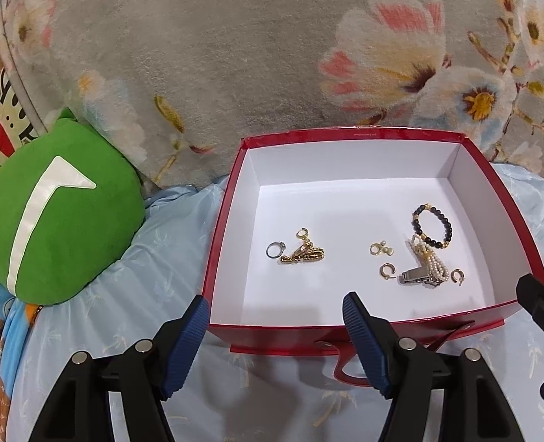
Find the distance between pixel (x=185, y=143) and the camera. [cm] 35.5cm
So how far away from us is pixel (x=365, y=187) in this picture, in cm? 33.7cm
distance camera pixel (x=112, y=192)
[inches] 13.3in
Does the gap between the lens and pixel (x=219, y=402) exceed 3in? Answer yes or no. yes
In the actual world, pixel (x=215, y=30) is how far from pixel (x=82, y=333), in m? 0.445m
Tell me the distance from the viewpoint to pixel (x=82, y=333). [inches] 9.6in
